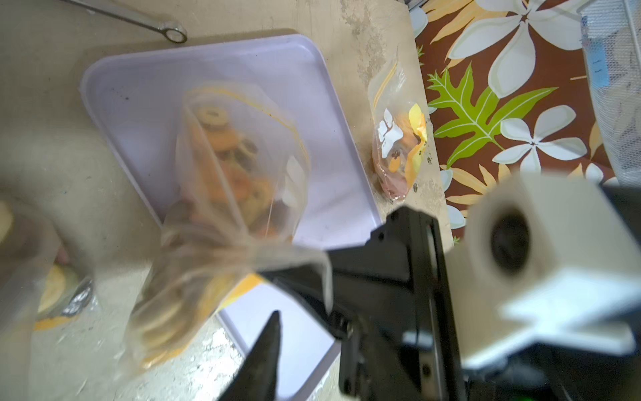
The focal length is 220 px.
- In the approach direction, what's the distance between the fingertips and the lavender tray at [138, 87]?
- 6 inches
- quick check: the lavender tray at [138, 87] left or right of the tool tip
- left
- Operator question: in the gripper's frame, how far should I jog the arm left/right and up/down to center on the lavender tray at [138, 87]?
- 6 inches to the left and 3 inches up
